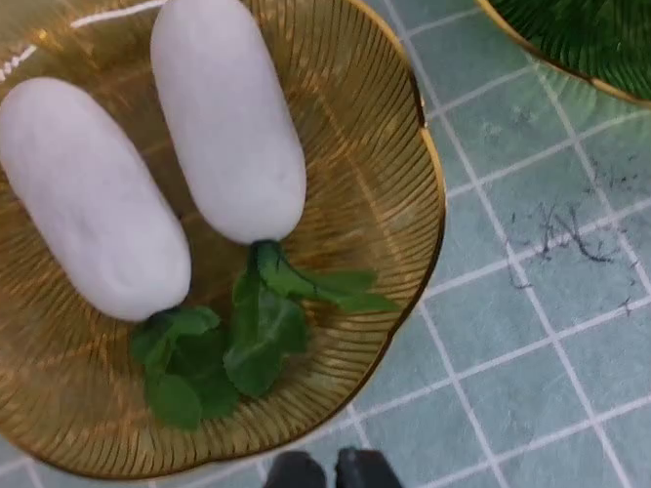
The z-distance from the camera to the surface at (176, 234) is 37.3 centimetres.
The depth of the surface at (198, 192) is 37.8 centimetres.
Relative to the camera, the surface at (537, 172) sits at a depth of 40.6 centimetres.
